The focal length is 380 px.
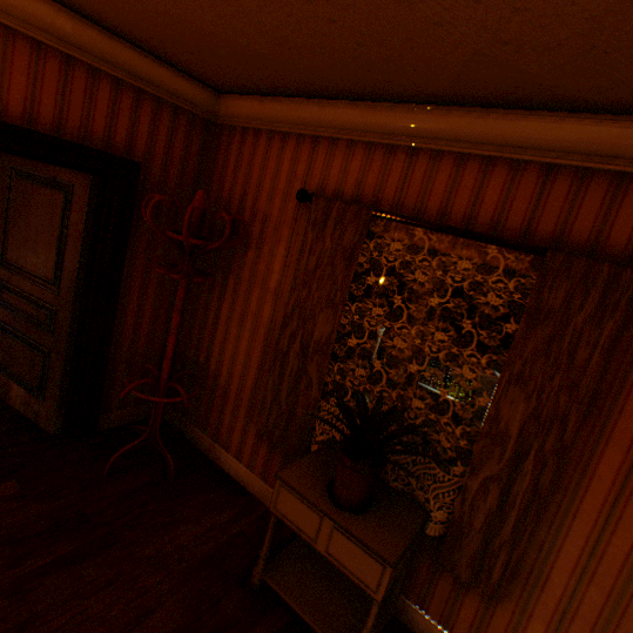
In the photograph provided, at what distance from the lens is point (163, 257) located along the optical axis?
3477mm

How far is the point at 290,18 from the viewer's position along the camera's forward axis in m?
1.64

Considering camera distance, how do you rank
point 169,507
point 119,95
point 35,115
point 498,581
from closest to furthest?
point 498,581 < point 35,115 < point 119,95 < point 169,507

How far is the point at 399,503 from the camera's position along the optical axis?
232cm

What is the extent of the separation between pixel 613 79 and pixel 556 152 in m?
0.47

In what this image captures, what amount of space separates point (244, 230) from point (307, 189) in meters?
0.60

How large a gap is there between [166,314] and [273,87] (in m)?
2.26

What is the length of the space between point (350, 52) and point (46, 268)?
297cm

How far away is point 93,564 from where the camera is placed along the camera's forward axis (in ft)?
8.04

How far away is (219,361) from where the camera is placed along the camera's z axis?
3.53 m

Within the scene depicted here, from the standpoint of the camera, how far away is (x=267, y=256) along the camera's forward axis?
3124mm

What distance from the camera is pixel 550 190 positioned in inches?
76.1

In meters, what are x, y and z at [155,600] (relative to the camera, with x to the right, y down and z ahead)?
(-0.94, 1.65, 2.34)

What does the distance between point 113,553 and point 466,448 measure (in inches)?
535

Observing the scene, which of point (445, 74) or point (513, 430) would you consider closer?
point (445, 74)

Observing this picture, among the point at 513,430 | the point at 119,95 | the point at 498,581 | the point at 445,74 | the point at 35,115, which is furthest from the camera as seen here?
the point at 119,95

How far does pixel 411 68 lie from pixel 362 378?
16.2m

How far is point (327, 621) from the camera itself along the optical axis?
228 centimetres

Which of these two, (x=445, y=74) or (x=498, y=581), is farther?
(x=498, y=581)

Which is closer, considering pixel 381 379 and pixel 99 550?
pixel 99 550

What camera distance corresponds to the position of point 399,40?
1.57 meters

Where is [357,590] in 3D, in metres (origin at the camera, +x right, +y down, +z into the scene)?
(0.27, 1.75, 2.52)

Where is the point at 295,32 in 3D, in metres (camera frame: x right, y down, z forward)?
(-0.10, -1.39, 1.76)
